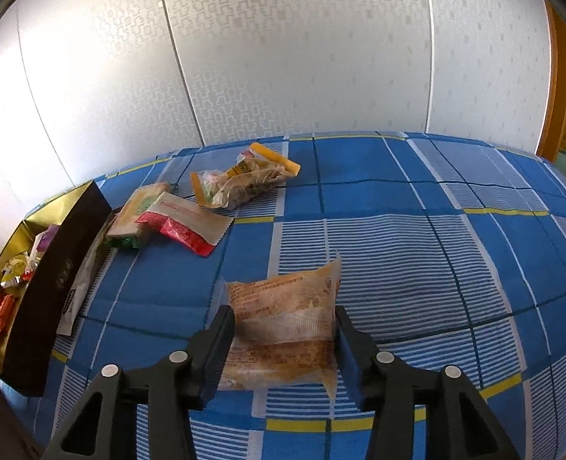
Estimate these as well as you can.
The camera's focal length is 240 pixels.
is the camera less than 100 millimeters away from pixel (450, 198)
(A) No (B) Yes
A
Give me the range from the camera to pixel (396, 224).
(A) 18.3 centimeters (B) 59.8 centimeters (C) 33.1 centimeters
A
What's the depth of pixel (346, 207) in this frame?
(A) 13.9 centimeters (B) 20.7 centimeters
B
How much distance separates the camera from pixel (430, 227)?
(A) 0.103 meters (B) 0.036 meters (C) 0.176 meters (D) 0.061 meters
C
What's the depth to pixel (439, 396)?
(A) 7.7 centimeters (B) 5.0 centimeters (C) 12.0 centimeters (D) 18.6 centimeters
B
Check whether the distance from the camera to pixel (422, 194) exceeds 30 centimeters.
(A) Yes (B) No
B
